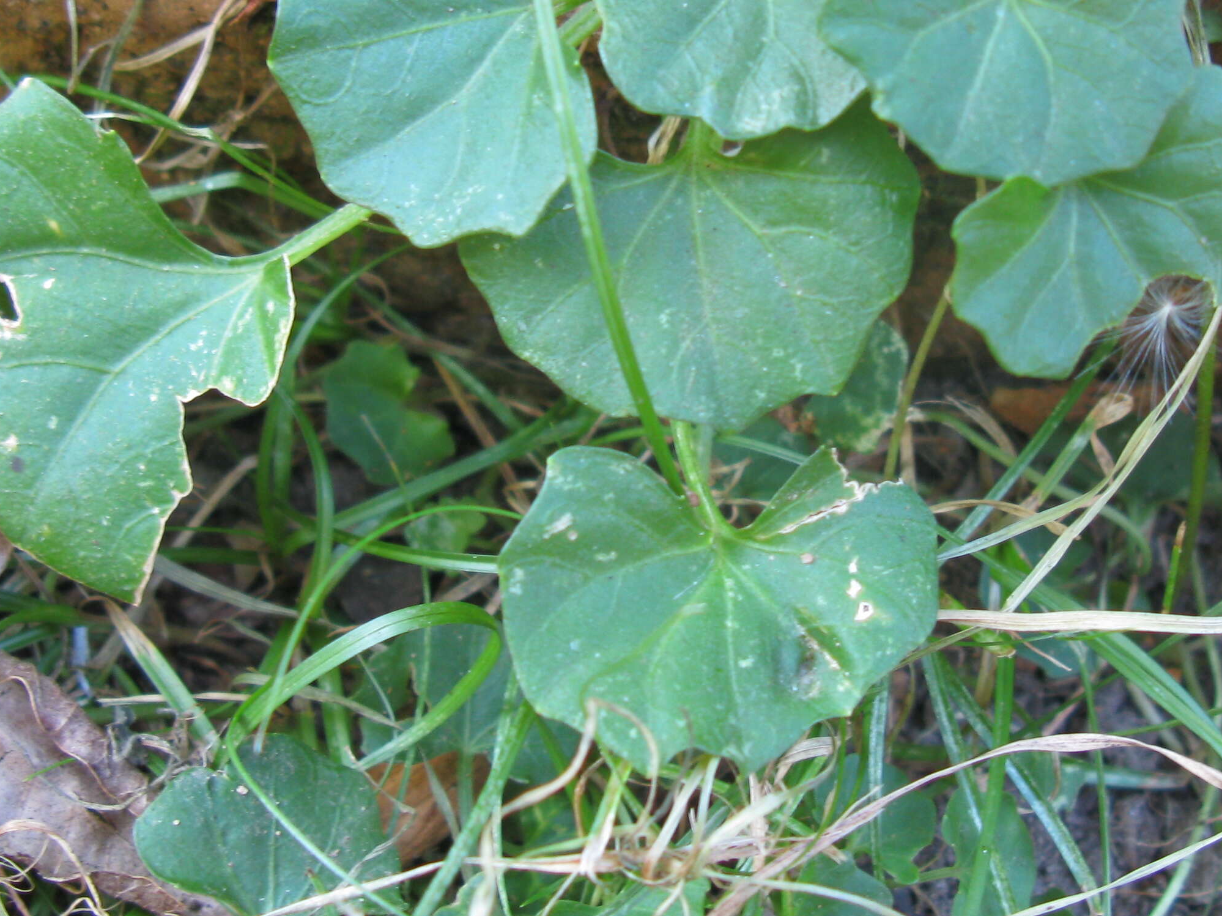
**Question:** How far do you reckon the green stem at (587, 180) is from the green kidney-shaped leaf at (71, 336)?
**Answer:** 0.053 m

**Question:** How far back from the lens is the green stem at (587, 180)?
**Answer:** 0.163 m

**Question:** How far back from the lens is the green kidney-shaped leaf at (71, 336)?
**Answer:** 0.179 m

